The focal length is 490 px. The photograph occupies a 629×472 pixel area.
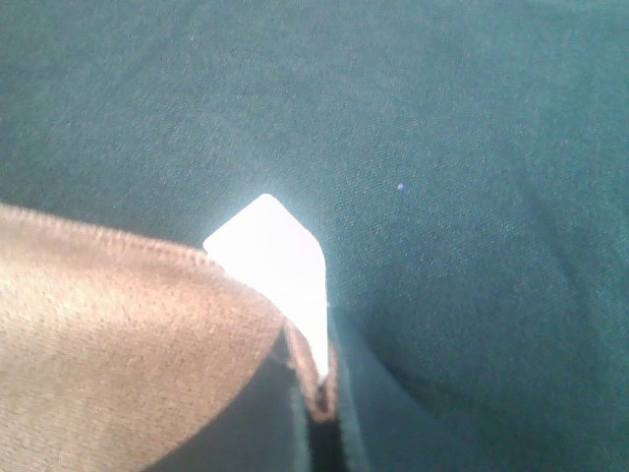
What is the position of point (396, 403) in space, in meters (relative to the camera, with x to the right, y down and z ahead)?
(0.013, 0.029, 0.077)

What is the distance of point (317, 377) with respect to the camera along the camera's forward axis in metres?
0.104

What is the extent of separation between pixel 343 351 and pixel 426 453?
0.105 feet

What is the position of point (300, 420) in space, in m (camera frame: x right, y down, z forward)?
(-0.002, 0.029, 0.072)

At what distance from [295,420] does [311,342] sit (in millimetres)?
30

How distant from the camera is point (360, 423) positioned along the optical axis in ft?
0.233

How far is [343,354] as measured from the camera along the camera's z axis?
0.093m

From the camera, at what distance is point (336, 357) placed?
0.306 ft

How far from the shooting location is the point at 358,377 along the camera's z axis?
0.280 feet

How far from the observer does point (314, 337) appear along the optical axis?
0.103m

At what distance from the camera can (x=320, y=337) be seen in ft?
0.338

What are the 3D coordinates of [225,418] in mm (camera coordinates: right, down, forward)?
(-13, 29, 72)

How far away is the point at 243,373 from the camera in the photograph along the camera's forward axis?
0.112 m

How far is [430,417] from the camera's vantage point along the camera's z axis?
73 millimetres

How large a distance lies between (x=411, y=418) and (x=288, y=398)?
0.75 inches
